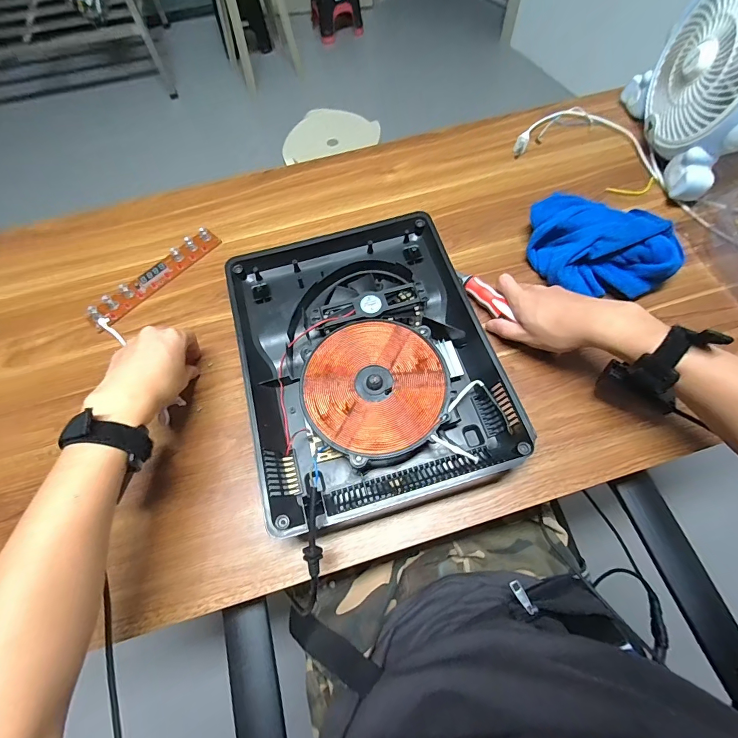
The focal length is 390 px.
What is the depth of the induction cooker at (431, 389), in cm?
46.7
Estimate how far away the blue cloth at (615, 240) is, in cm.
51.0
